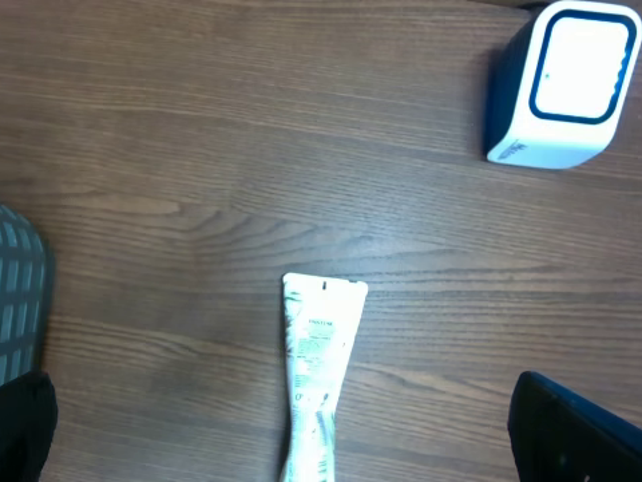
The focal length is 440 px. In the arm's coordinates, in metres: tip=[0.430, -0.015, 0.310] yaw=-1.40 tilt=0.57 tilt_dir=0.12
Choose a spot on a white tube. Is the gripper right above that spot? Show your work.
White tube: pixel (323, 300)
Spot straight below the gripper: (262, 315)
Error right in the image ≈ 0.054 m
Error up in the image ≈ 0.016 m
Image right, in the arm's axes = (cos(yaw), sin(yaw)) = (cos(-1.40), sin(-1.40)) = (0.170, -0.985)
Image up, in the arm's axes = (-sin(yaw), cos(yaw)) = (0.985, 0.170)
Move = error right * image right + error up * image up = 0.054 * (0.170, -0.985) + 0.016 * (0.985, 0.170) = (0.025, -0.050) m
New position = tip + move = (0.430, -0.015) + (0.025, -0.050) = (0.455, -0.065) m
Distance to move = sqrt(0.025^2 + (-0.050)^2) = 0.056 m
Lined up (within 0.02 m)? 0.056 >= 0.02, so no
